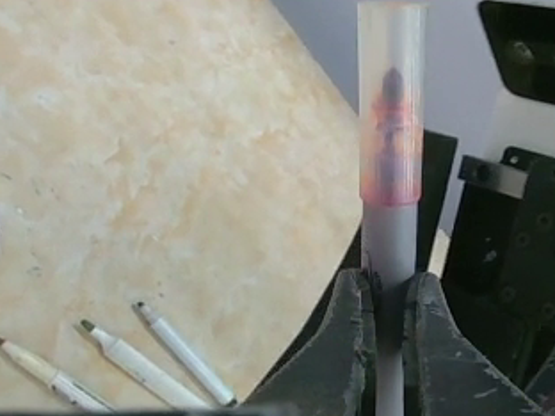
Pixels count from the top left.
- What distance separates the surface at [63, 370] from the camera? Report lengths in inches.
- 15 inches
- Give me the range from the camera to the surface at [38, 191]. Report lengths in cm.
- 42 centimetres
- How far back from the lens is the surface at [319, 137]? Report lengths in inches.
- 25 inches
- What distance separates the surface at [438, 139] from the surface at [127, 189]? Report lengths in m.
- 0.29 metres
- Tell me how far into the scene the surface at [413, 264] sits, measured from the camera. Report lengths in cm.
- 14 centimetres
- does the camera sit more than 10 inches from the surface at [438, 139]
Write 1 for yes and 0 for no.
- 0
